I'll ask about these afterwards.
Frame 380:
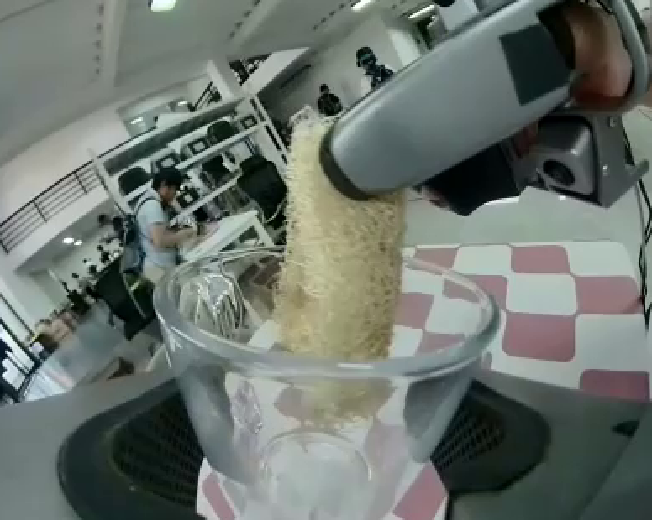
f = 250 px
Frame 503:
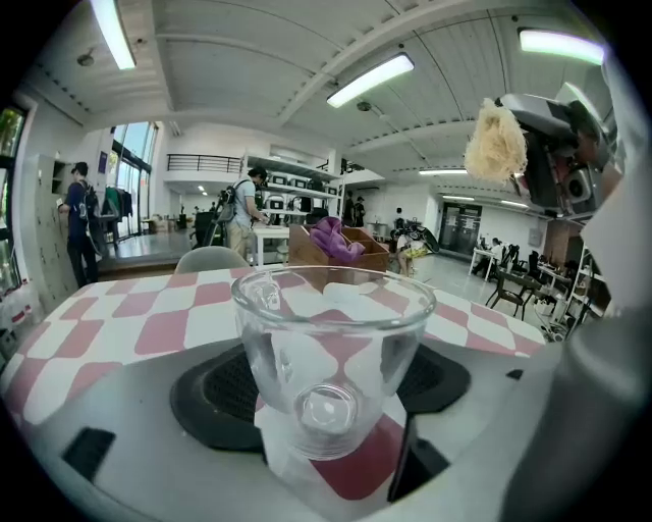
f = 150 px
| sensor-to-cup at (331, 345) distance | 0.08 m |
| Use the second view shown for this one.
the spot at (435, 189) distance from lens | 4.84 m |
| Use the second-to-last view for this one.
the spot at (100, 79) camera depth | 1.78 m |
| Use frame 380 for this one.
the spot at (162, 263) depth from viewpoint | 1.78 m |
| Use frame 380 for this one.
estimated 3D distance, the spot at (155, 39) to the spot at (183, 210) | 2.04 m |
